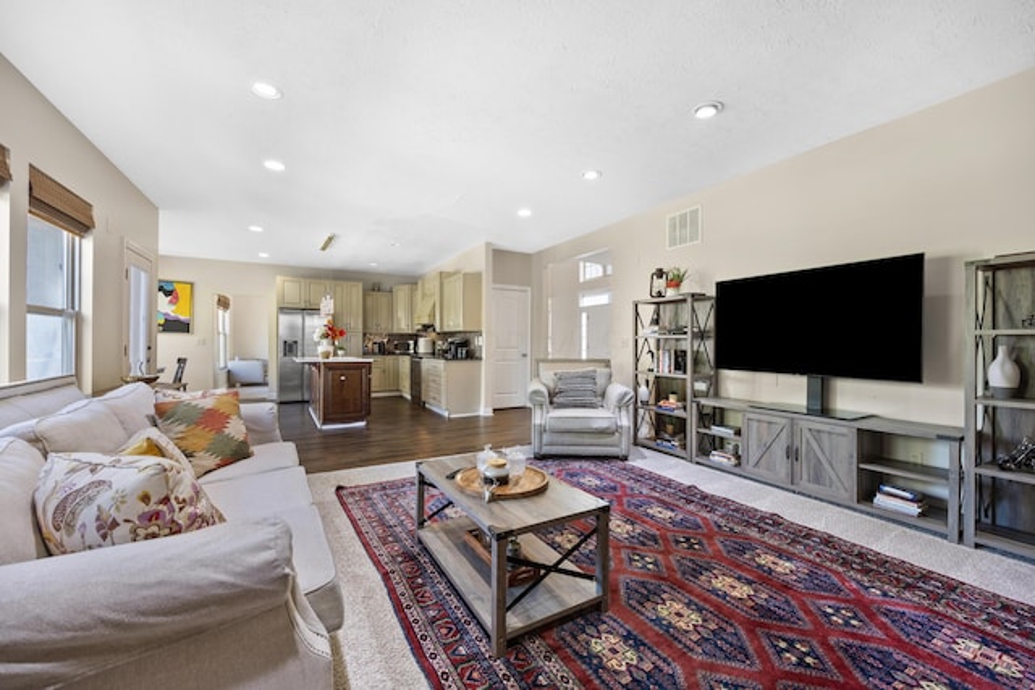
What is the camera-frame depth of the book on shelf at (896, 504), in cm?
262.5
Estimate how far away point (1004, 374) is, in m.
2.33
